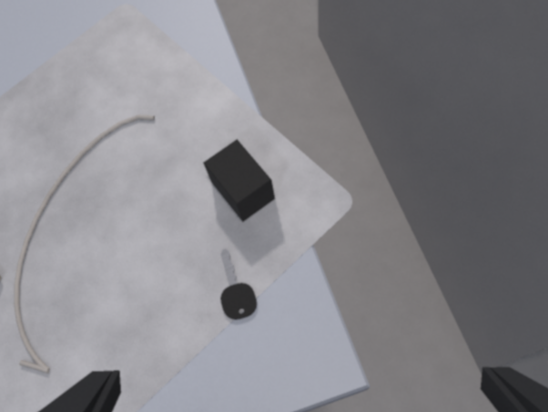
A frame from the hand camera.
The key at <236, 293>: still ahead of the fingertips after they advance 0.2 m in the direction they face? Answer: Yes.
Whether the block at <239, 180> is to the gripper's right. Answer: No.
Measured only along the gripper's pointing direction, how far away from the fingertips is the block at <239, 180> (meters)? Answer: Approx. 0.286 m.
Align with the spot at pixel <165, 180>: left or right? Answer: Left.
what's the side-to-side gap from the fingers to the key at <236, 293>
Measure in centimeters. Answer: 2.5 cm to the left.
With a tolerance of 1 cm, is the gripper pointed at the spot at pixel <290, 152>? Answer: No.
